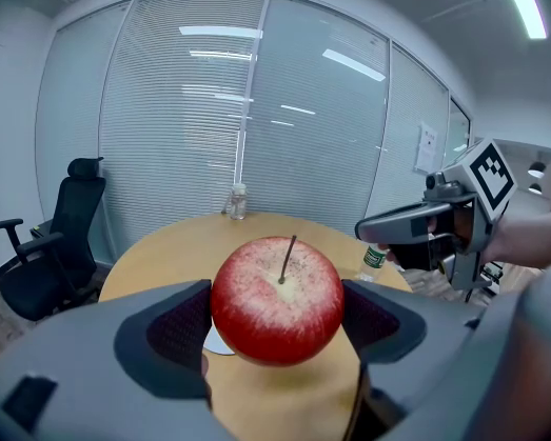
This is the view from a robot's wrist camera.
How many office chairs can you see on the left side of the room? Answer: There is one office chair on the left.
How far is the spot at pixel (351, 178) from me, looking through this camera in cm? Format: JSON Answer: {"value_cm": 109.9}
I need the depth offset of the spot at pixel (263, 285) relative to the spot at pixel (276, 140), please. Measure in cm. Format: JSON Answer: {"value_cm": -85.4}
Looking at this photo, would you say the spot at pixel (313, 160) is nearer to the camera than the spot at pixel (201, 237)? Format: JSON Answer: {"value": false}
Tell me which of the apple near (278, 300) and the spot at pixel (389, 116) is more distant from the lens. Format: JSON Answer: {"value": "spot at pixel (389, 116)"}
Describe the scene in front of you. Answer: A red apple is held between your gripper's jaws above a round wooden table. Another hand-held gripper with a black-and-white marker is on the right, near a small container with a green label, and a clear bottle stands at the far edge of the table. Behind are glass panels with blinds, and a black office chair is on the left.
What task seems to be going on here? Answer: Gripping and moving a piece of fruit.
